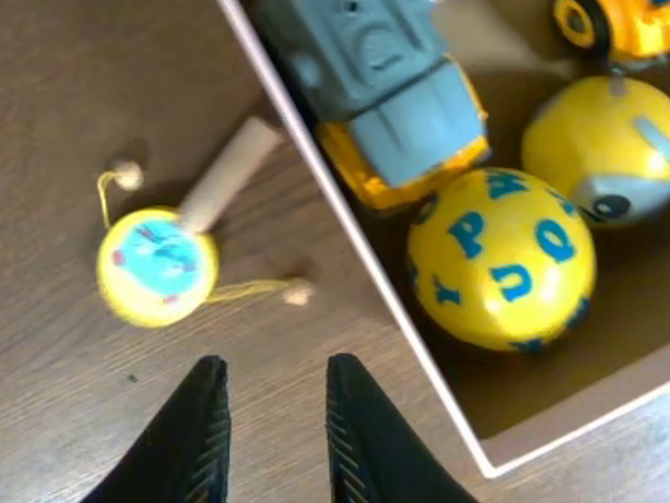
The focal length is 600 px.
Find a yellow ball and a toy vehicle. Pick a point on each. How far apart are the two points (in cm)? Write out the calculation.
Yellow ball: pixel (500, 245), depth ≈ 19.3 cm
Toy vehicle: pixel (382, 85), depth ≈ 18.9 cm
Offset in the image plane ≈ 6.4 cm
Depth offset = 19.3 - 18.9 = 0.4 cm
Distance = √(offset in the image plane² + depth offset²) = √(6.4² + 0.4²) = 6.4 cm
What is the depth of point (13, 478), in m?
0.286
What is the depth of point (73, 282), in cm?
27.0
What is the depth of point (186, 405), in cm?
7.5
